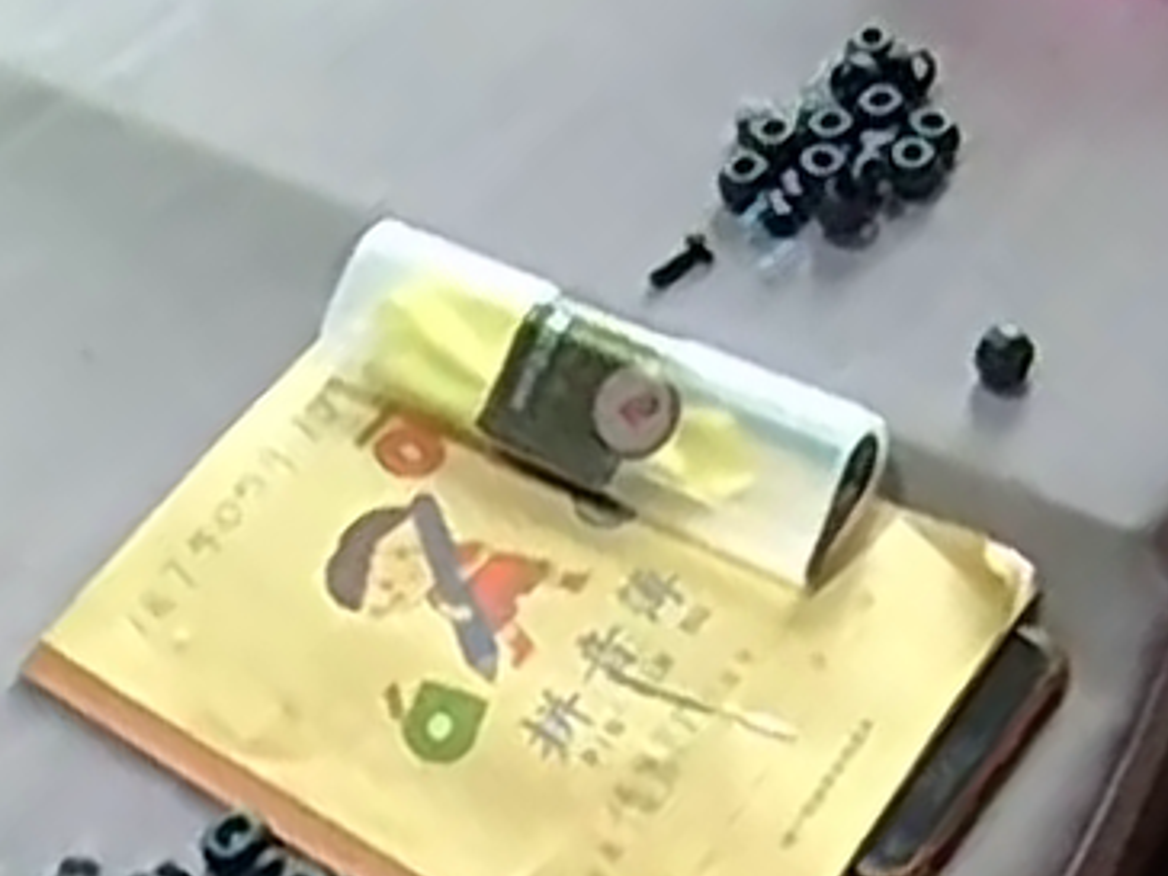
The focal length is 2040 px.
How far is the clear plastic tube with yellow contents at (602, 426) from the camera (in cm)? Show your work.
Endpoints: (333, 288), (871, 505)
True size ≈ 15.0 cm
Size in pixels = √((871 − 333)² + (505 − 288)²) = 580 px
Depth = focal length × true size / size in pixels = 2040 × 15.0 / 580 = 52.8 cm
